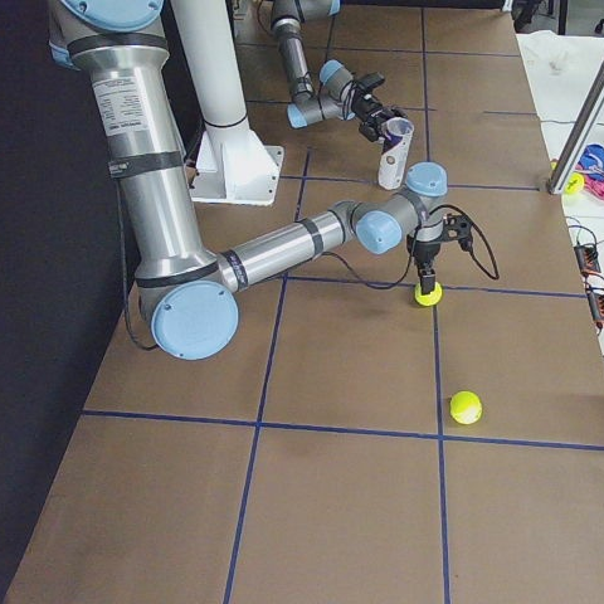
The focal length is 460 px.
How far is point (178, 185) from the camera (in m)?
0.616
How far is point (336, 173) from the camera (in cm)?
150.5
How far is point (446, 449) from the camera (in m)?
0.993
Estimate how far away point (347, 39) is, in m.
1.983
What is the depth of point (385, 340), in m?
1.147
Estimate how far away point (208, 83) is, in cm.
116.6
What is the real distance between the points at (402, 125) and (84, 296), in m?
0.962
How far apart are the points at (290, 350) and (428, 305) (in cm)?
36.8
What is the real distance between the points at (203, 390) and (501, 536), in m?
0.697
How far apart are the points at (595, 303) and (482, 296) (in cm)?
34.1
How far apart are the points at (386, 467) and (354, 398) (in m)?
0.167
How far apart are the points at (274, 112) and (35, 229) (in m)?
0.983
